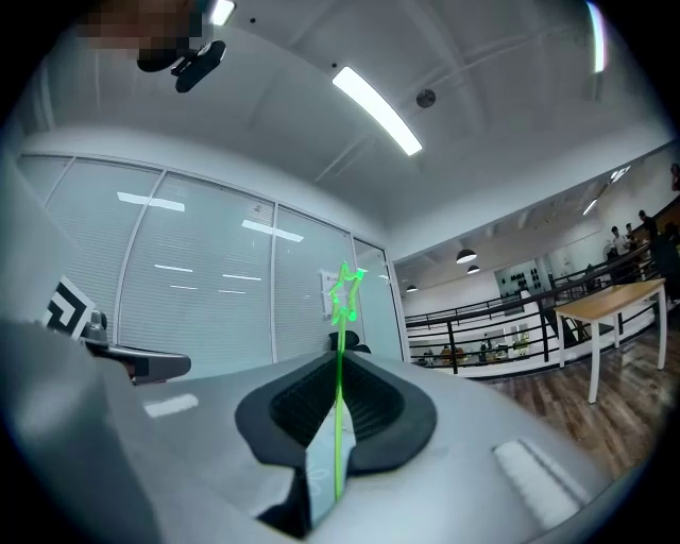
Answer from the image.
Input: ok so pixel [375, 225] and pixel [412, 284], which one is further away from the camera in this shot
Format: JSON
Output: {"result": "pixel [412, 284]"}
Input: How far back from the lens is pixel [283, 169] in centimetres? Format: JSON
Output: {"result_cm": 177}
Input: Please tell me the depth of pixel [350, 245] as seen from the camera. (Unit: centimetres) Format: JSON
Output: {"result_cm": 220}
